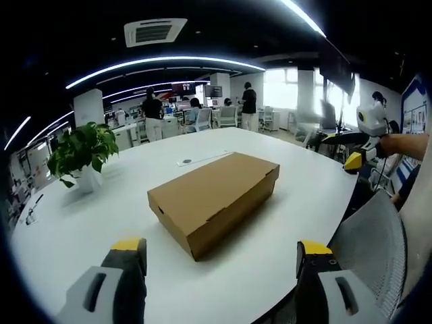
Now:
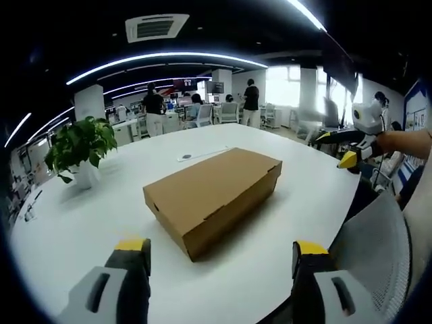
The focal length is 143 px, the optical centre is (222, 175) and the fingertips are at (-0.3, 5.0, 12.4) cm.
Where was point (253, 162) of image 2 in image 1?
[251, 166]
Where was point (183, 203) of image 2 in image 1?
[187, 206]
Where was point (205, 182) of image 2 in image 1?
[207, 186]
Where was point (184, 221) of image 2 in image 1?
[188, 223]
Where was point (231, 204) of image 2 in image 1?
[232, 206]
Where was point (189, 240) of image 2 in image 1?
[192, 240]
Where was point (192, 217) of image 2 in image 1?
[195, 219]
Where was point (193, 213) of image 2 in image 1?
[196, 215]
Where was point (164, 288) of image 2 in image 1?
[166, 287]
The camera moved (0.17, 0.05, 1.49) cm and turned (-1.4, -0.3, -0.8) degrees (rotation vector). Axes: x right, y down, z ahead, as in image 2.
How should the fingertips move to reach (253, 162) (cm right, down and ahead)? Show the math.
Match in image 1: (251, 166)
Lens distortion: small
Corrected for the turn = (251, 166) rotated by (1.4, 0.3, 0.8) degrees = (252, 163)
Parallax in x = 252 - 253 = -1 px, too small to triangulate
Estimated depth ≈ 34.5 cm
Right of the camera ≈ 7.6 cm
Down from the camera ≈ -3.3 cm
Offset = (right, down, depth) - fingertips = (7.6, -3.3, 34.5) - (-0.3, 5.0, 12.4) = (7.9, -8.3, 22.1) cm
Would closing now pinch that exact spot? no
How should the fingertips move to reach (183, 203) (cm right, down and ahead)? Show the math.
Match in image 1: (187, 206)
Lens distortion: small
Corrected for the turn = (187, 206) rotated by (1.4, 0.3, 0.8) degrees = (188, 202)
Parallax in x = 188 - 183 = 5 px, too small to triangulate
Estimated depth ≈ 22.1 cm
Right of the camera ≈ -6.2 cm
Down from the camera ≈ 4.5 cm
Offset = (right, down, depth) - fingertips = (-6.2, 4.5, 22.1) - (-0.3, 5.0, 12.4) = (-5.9, -0.5, 9.7) cm
Would closing now pinch that exact spot? no
